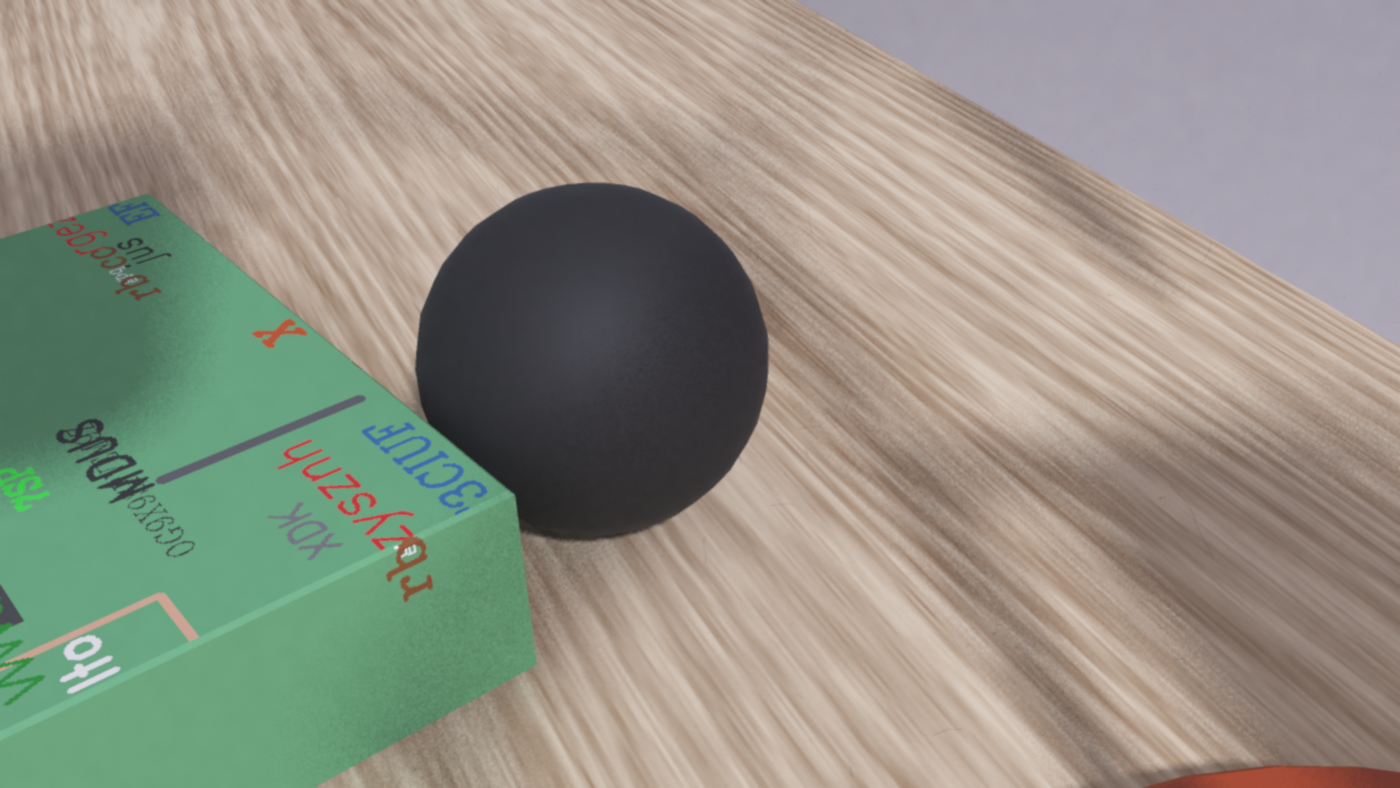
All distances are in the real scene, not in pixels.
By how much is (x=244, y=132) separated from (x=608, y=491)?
26.4 cm

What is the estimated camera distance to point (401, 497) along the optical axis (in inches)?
9.47

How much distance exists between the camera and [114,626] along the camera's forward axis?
217 mm

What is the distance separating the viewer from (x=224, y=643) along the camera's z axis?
0.711ft

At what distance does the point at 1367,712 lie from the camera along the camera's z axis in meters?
0.246

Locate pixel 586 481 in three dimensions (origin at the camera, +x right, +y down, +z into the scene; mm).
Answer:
(-20, 15, 259)

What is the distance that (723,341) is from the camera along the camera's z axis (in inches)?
10.31

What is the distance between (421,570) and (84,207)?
0.814 ft

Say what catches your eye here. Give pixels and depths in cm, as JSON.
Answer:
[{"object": "ball", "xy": [594, 356], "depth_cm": 25.1}]

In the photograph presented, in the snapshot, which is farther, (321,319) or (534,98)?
(534,98)

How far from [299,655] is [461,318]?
0.214 ft

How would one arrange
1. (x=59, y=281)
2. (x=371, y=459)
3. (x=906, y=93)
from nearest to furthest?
1. (x=371, y=459)
2. (x=59, y=281)
3. (x=906, y=93)

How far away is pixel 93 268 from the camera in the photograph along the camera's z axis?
1.023 ft

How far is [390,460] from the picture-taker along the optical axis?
0.249 metres

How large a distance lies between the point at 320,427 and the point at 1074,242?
21.3cm

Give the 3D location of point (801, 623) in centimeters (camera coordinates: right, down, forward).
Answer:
(1.8, 4.1, 26.9)

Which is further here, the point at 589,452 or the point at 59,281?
the point at 59,281

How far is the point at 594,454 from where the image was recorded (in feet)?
0.839
